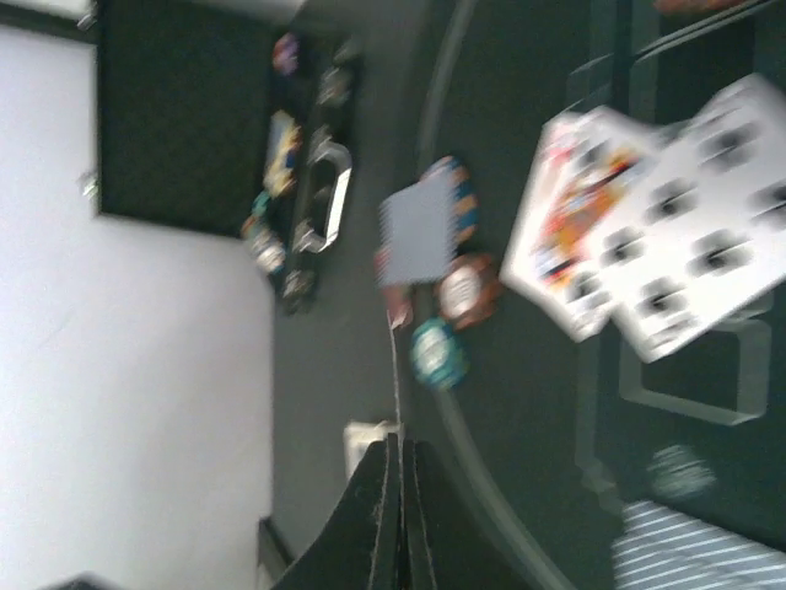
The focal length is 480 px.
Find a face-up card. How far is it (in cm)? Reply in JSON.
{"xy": [694, 246], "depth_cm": 17.2}
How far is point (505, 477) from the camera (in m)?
0.26
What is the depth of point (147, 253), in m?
0.70
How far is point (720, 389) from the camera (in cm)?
16.7
